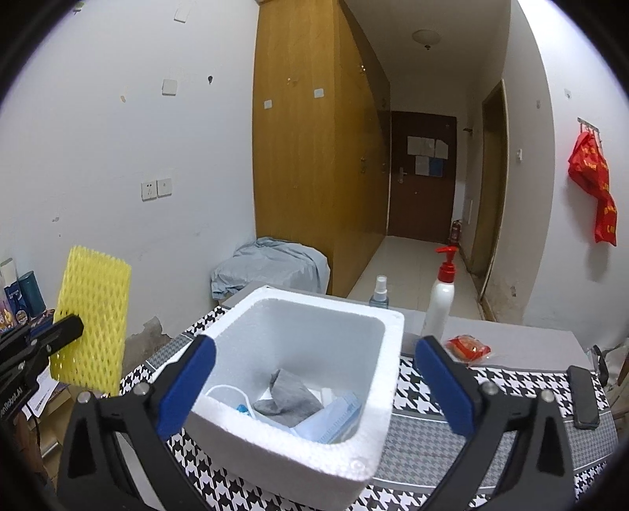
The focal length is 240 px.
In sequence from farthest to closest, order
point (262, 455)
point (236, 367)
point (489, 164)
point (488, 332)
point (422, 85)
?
1. point (422, 85)
2. point (489, 164)
3. point (488, 332)
4. point (236, 367)
5. point (262, 455)

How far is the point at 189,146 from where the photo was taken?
1021 millimetres

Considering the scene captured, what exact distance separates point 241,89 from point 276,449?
1.74 metres

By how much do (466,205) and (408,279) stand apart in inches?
65.09

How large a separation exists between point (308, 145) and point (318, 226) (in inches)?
20.28

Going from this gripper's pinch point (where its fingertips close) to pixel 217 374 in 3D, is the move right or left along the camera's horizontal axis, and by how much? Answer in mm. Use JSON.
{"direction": "left", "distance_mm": 94}

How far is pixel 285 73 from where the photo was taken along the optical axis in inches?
46.22

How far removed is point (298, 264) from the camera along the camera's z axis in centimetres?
137.2

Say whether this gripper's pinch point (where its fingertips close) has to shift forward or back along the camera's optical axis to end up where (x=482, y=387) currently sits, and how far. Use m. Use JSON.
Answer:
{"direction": "back", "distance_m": 0.067}

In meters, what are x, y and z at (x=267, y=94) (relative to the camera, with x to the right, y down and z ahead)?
(-0.319, -1.154, 1.278)

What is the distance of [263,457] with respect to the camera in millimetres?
114

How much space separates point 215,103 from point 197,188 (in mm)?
529

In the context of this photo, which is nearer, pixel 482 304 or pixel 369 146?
pixel 482 304

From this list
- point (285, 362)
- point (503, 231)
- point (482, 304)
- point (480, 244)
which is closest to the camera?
point (285, 362)

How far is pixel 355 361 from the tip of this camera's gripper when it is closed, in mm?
149

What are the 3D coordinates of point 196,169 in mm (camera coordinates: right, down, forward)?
(-637, -530, 1109)

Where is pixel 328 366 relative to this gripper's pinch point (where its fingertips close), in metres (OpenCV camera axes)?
(0.015, 0.083, 0.144)

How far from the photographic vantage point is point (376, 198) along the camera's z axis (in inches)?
104.47

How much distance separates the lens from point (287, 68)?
3.791ft

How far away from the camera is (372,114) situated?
2003 millimetres

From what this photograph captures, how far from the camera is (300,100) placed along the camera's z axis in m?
1.22

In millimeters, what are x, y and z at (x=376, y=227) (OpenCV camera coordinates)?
(784, -505, 2969)

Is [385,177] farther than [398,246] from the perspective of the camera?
No

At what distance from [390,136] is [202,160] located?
312.6cm

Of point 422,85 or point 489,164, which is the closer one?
point 489,164

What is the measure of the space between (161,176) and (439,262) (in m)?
3.01

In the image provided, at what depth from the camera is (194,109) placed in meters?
0.96
